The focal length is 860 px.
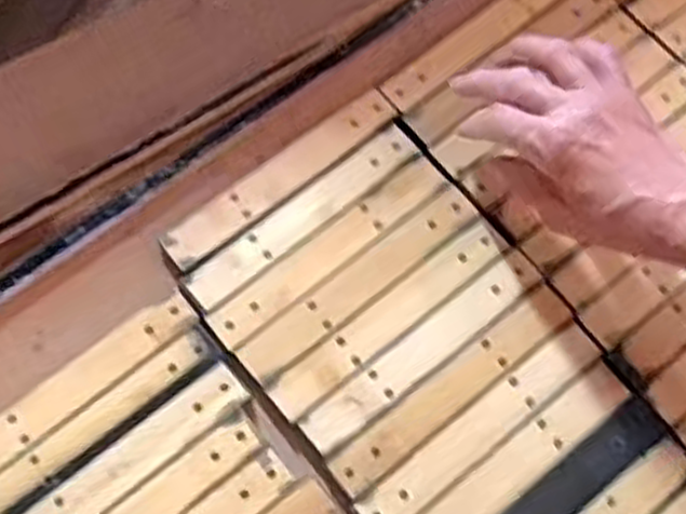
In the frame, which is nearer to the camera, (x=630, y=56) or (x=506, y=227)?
(x=506, y=227)

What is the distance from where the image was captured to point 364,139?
1.939 ft

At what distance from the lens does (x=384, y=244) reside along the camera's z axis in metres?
0.567

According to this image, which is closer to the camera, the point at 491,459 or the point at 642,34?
the point at 491,459

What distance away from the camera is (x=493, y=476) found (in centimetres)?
51.9

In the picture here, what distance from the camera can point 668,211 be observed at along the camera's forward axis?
45.3cm

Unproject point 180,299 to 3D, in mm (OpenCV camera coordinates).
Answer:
(-103, 27, 545)

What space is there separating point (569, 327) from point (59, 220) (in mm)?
346

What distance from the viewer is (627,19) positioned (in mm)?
637

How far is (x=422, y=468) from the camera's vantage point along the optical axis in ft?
1.700

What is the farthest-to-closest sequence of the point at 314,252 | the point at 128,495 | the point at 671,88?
the point at 671,88 → the point at 314,252 → the point at 128,495

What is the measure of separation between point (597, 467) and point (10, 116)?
20.24 inches

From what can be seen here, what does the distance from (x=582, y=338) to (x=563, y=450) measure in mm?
73

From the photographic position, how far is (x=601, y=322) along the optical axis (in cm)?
55.8

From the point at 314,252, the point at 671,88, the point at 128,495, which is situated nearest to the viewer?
the point at 128,495

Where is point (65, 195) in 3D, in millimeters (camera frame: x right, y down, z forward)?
(-196, -43, 598)

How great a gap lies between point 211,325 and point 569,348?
8.91 inches

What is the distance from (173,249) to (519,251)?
0.740ft

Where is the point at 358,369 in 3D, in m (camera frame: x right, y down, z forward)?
(0.009, 0.070, 0.535)

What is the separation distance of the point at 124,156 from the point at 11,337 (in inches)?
6.16

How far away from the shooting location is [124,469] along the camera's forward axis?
510 millimetres

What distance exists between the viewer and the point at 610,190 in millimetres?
468

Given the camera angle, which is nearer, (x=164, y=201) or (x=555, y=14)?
(x=164, y=201)
